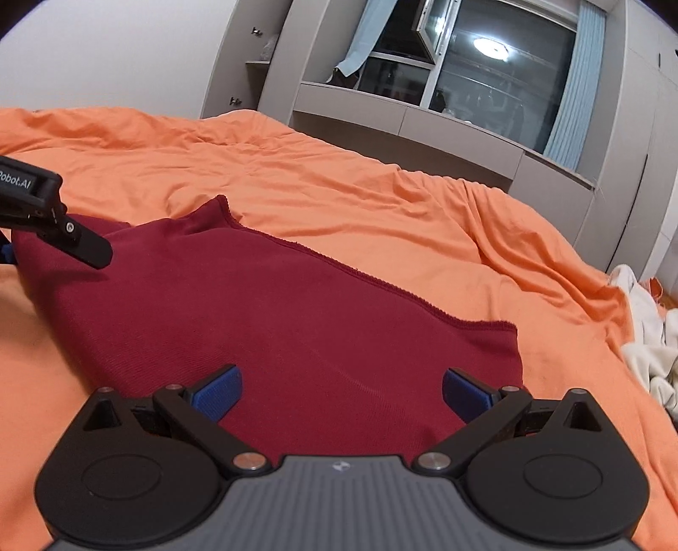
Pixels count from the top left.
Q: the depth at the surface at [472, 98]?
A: 200 cm
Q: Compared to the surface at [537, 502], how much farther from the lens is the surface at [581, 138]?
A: 141 cm
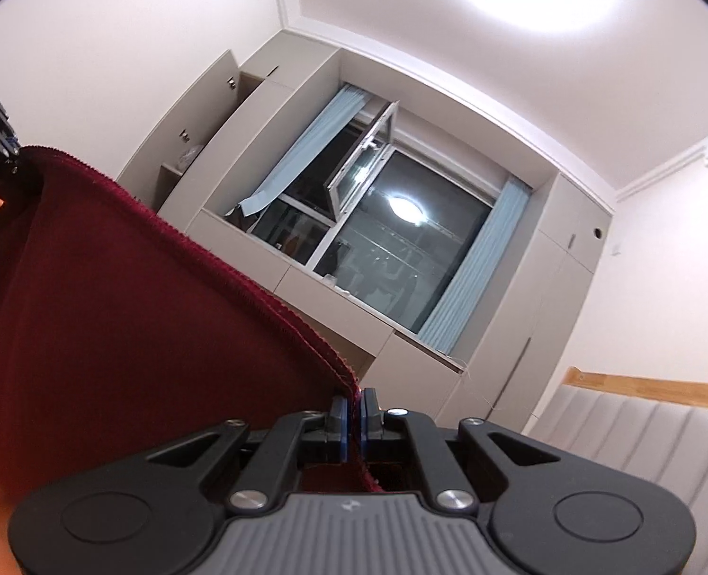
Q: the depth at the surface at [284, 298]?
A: 192 cm
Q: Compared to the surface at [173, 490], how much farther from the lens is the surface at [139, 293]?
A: 7 cm
